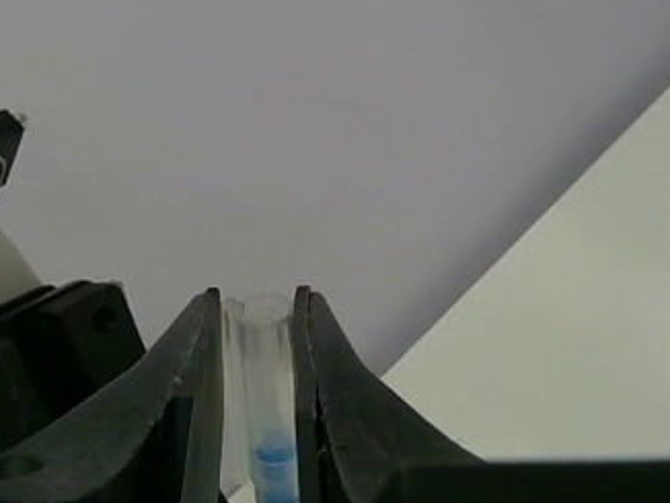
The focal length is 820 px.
From where the picture was taken, pixel column 93, row 387 is about 209 mm away.
From where the picture was taken, pixel column 383, row 333 is about 706 mm away.
From where the picture was taken, pixel column 79, row 335 is about 210 mm away.
